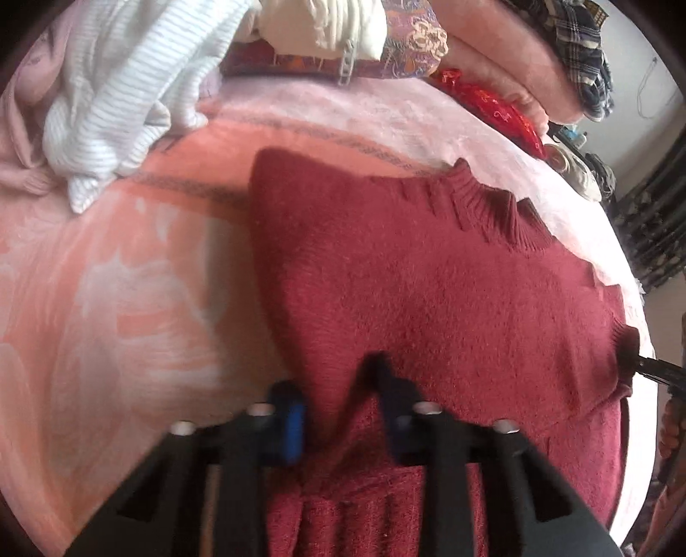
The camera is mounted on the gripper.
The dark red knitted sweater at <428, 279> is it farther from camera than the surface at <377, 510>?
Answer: yes
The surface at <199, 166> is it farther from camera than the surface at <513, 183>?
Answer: no
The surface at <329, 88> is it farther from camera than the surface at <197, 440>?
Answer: yes
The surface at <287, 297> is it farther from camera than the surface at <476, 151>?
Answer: no
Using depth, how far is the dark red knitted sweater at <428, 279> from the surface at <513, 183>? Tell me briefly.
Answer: Roughly 29 centimetres.
